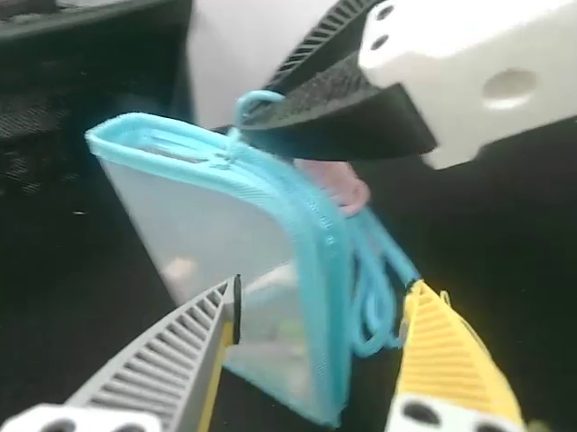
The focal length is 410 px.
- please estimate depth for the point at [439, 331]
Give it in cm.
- It's roughly 11.0 cm from the lens.
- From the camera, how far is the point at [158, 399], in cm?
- Approximately 8.1 cm.
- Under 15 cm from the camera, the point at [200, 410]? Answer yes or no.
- Yes
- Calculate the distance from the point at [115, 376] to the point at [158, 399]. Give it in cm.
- My estimate is 1.2 cm.
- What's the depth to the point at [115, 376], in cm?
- 8.5 cm or so.
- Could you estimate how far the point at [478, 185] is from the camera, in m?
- About 0.523 m.
